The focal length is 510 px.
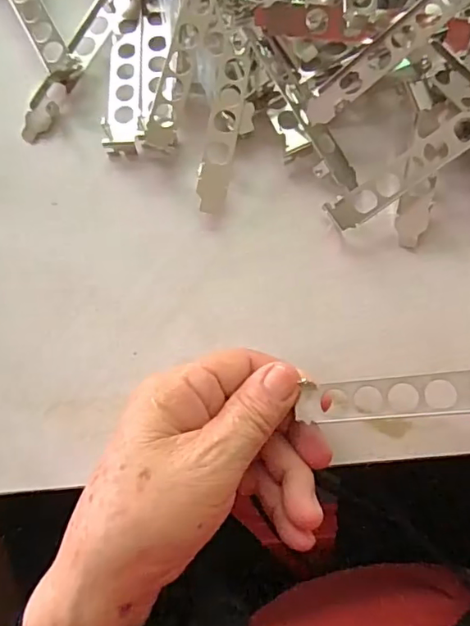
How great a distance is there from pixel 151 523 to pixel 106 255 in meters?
0.16

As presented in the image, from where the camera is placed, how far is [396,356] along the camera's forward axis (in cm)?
28.6

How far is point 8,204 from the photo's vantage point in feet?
1.02

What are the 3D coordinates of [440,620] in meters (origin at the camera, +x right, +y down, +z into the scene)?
(0.129, 0.194, 0.331)

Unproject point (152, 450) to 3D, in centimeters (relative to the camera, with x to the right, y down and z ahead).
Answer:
(-3.4, 5.6, 21.4)

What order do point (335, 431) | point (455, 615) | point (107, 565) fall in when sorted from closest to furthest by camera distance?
point (107, 565) < point (335, 431) < point (455, 615)

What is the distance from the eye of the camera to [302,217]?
0.30m

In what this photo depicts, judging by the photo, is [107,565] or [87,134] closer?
[107,565]

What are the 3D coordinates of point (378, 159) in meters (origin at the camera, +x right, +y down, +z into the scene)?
(0.087, -0.093, 0.306)

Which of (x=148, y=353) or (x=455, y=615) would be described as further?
(x=455, y=615)

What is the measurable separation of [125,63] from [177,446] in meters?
0.24

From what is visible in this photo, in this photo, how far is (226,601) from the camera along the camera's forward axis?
0.45 m

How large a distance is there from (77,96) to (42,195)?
0.07 metres

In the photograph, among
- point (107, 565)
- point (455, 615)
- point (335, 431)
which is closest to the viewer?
point (107, 565)

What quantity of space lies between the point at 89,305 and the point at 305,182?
14.7 centimetres

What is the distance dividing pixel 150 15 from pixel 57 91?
77mm

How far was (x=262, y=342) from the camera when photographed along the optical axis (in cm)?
29.1

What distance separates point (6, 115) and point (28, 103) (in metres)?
0.02

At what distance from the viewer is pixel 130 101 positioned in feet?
1.00

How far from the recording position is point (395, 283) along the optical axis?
0.964 feet

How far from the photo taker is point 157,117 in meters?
0.30

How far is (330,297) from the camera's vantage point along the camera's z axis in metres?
0.29
